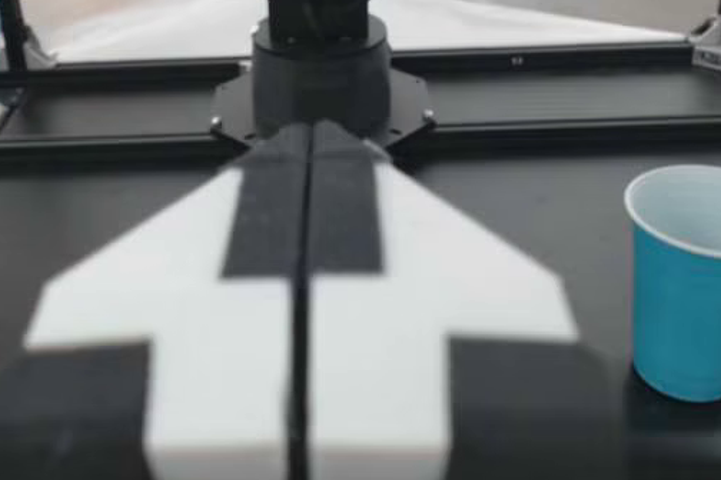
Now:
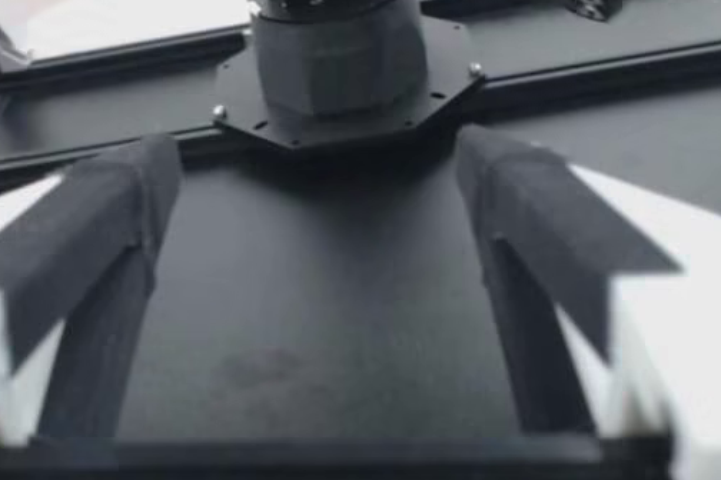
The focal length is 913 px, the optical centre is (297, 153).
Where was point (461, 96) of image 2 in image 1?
[413, 134]
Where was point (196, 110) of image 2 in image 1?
[194, 119]
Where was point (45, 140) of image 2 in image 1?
[58, 129]
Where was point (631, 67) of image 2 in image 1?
[552, 130]
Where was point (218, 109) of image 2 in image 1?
[215, 119]
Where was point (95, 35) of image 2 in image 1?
[111, 48]
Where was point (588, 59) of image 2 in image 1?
[519, 119]
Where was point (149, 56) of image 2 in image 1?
[156, 72]
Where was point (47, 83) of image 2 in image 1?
[65, 83]
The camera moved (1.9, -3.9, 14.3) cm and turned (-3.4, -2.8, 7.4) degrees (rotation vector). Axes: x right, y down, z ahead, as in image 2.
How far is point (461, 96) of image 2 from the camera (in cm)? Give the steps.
In image 1: (413, 134)
Lens distortion: small
Without the rotation = (413, 134) rotated by (3.4, 2.8, -7.4) degrees = (452, 62)
Shift in y = 62 - 96 = -34 px
Pixels from centre = 62 - 153 = -91 px
Depth = (focal length * move down - pixels from centre * move ahead) / shift = (913 * (-3.9) - (-91) * 14.3) / (-34) = (-3560.7 - (-1301.3)) / (-34) = -2259.4 / (-34) = 66.5 cm
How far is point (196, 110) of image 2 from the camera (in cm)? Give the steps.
In image 1: (194, 119)
Lens distortion: small
Without the rotation = (194, 119) rotated by (3.4, 2.8, -7.4) degrees = (232, 76)
Shift in x = 232 - 196 = 36 px
Pixels from centre = 232 - 297 = -65 px
Depth = (focal length * move right - pixels from centre * move ahead) / shift = (913 * 1.9 - (-65) * 14.3) / 36 = (1734.7 - (-929.5)) / 36 = 2664.2 / 36 = 74.0 cm
